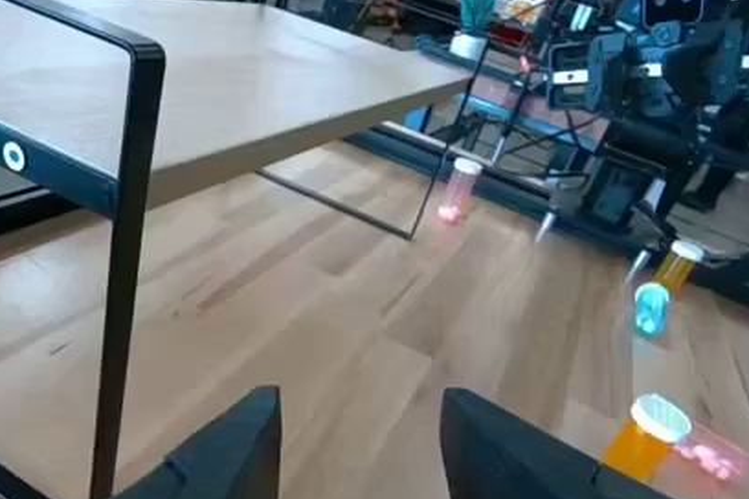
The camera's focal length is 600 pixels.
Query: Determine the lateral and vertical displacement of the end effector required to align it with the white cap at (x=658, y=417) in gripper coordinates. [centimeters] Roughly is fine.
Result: Right by 15 centimeters / down by 9 centimeters
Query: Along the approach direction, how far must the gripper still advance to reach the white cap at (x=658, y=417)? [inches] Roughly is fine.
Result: 6 inches
